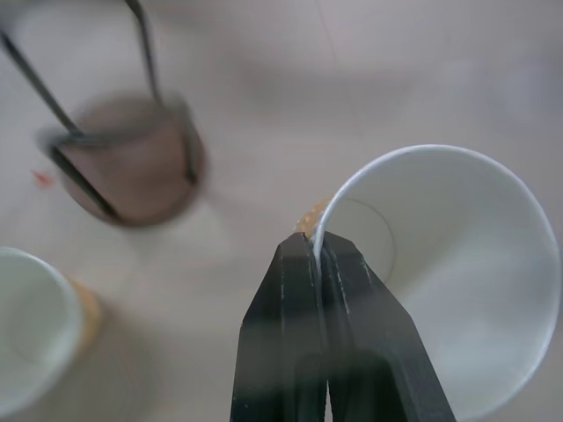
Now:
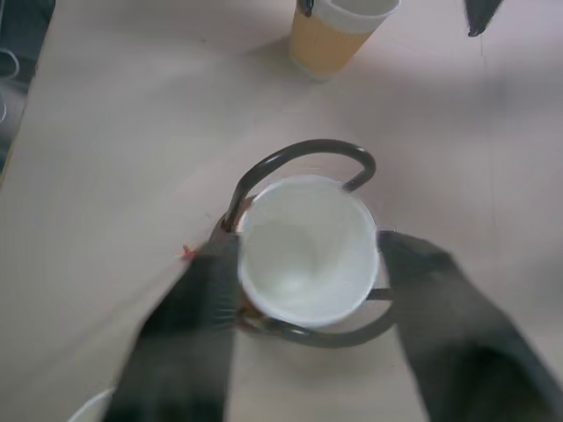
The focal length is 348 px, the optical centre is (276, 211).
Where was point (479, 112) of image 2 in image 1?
out of view
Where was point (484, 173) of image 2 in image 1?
[326, 42]
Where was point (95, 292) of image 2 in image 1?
out of view
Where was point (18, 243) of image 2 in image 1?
out of view
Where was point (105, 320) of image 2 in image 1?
out of view
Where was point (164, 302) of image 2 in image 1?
on the gripper
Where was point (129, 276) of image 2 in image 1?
out of view
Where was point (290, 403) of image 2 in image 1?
[185, 280]
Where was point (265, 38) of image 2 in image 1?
out of view
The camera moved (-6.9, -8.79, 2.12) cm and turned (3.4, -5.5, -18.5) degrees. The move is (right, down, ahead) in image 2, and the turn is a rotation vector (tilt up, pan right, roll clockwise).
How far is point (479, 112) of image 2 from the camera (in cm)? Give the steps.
Same point in image 1: out of view, so can't triangulate
Depth ≈ 35.9 cm
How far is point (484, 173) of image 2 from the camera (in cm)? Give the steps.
Same point in image 1: (326, 42)
Lens distortion: small
With the camera's turn undone = (326, 42) rotated by (-3.4, 5.5, 18.5) degrees = (407, 92)
Shift in y = 92 − 173 = -81 px
Pixels from centre = 92 − 211 = -119 px
Depth = (focal length × move down − pixels from centre × move ahead) ÷ shift = (348 × (-8.79) − (-119) × 2.12) ÷ (-81) = (-3058.92 − (-252.28)) ÷ (-81) = -2806.64 ÷ (-81) = 34.6 cm
